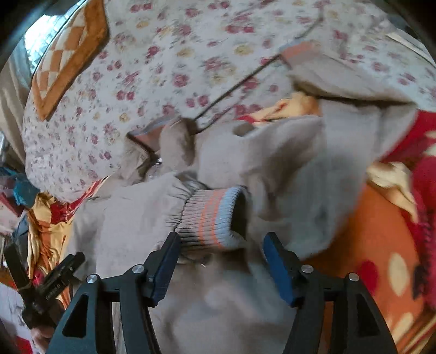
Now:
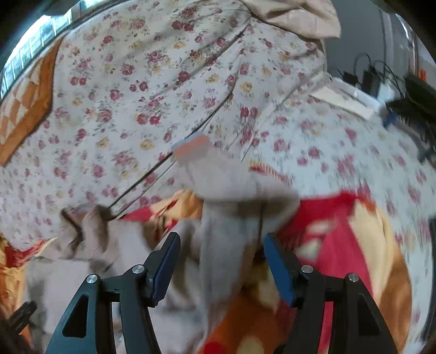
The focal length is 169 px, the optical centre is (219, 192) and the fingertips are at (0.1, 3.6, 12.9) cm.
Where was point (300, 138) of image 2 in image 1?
[394, 64]
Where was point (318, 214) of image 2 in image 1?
[434, 123]
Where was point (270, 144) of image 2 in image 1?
[368, 65]
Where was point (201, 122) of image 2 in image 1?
[301, 33]
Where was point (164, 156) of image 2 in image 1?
[267, 60]
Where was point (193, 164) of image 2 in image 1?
[309, 63]
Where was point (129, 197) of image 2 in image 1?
[222, 104]
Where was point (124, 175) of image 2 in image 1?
[217, 80]
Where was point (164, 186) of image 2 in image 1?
[266, 93]
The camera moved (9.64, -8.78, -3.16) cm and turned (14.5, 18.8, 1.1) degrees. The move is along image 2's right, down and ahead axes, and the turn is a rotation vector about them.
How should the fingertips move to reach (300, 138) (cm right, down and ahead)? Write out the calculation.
Same point in image 1: (394, 64)
Lens distortion: too large to triangulate
Depth ≈ 25.8 cm
Right of the camera ≈ 14.1 cm
Down from the camera ≈ -9.5 cm
From the fingertips = (right, down, depth) - fingertips = (14.1, -9.5, 25.8) - (0.1, 3.6, 12.9) = (14.0, -13.1, 12.9) cm
Between the fingers? no
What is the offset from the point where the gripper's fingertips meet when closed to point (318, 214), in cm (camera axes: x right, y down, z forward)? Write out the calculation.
Same point in image 1: (434, 123)
Lens distortion: too large to triangulate
Depth ≈ 17.5 cm
Right of the camera ≈ 11.9 cm
Down from the camera ≈ 2.6 cm
From the fingertips = (right, down, depth) - fingertips = (11.9, 2.6, 17.5) - (0.1, 3.6, 12.9) = (11.8, -1.0, 4.6) cm
Between the fingers? no
